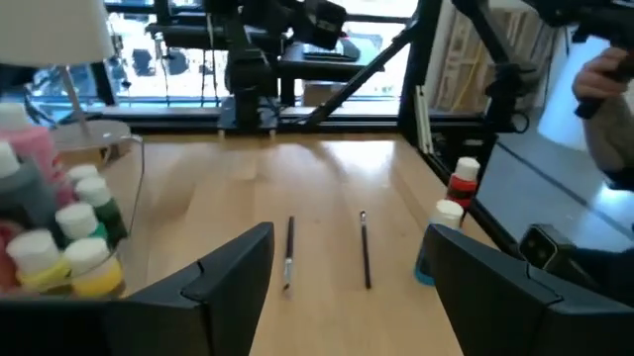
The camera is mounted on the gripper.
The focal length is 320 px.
Compute the lateral displacement of the white cap seen at (75,218) from the center of the fingertips. A rough figure will do. Answer: 9 inches left
How far away along the pointing direction is the red bottle seen at (463,181) from the gripper fingertips? A rough figure will do. Answer: 12 inches
how far till the fingertips are even with the white cap seen at (75,218)
A rough figure will do. Answer: 6 inches
In the left-right direction, how far is the red bottle seen at (463,181) from the fingers? A rough figure will do. Answer: 7 inches right
